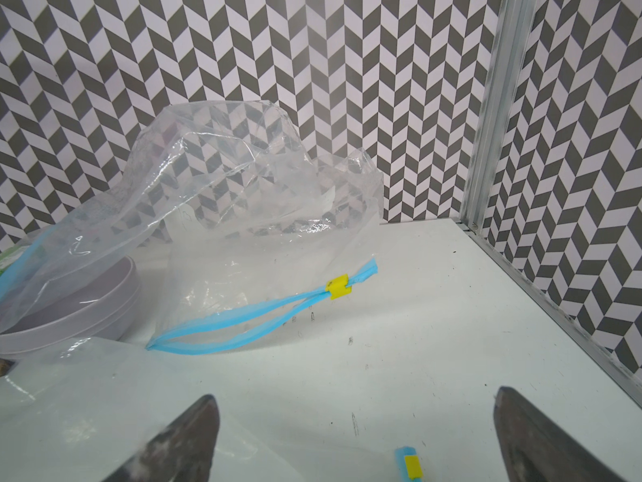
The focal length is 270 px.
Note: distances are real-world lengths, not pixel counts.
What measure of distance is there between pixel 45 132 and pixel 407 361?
0.571 meters

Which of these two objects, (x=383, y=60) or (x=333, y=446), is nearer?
(x=333, y=446)

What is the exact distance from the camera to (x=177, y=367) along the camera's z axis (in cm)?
25.7

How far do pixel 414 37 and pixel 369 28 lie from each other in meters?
0.067

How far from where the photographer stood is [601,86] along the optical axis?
0.283m

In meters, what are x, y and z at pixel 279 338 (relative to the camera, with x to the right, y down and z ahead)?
(-0.042, 0.096, 0.285)

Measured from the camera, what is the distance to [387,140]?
0.462 m

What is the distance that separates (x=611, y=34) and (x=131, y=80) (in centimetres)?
57.3

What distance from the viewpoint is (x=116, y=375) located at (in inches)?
9.67

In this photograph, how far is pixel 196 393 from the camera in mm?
234

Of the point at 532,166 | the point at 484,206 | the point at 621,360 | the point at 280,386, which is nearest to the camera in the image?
the point at 280,386

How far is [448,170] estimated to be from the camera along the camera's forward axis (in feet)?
1.610

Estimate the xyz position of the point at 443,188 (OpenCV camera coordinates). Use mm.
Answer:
(233, -92, 505)

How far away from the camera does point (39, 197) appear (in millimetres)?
465

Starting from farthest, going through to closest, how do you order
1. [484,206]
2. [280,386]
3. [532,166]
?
[484,206] → [532,166] → [280,386]

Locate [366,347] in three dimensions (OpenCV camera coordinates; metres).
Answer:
(0.047, 0.102, 0.273)

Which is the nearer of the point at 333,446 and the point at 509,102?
the point at 333,446

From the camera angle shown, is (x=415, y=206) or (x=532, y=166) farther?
(x=415, y=206)

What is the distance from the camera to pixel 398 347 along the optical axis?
271 millimetres

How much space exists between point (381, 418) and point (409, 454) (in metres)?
0.030

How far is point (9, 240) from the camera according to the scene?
19.30 inches

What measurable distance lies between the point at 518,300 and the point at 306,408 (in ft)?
0.918

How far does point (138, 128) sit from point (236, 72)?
0.168m
